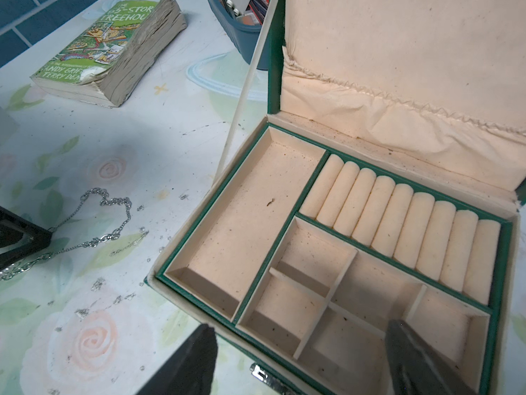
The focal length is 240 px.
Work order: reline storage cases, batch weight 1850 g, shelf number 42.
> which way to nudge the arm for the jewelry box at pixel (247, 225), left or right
Left.
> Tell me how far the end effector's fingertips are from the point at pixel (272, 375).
~8.5 centimetres.
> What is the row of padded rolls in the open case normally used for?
Holding rings
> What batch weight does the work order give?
1850 g
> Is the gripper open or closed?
Open
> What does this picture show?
An open, cream-lined jewelry box with green edges sits on a floral tablecloth, with a silver chain, a thick worn book and a blue container nearby.
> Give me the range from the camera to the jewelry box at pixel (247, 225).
~20.3 centimetres.
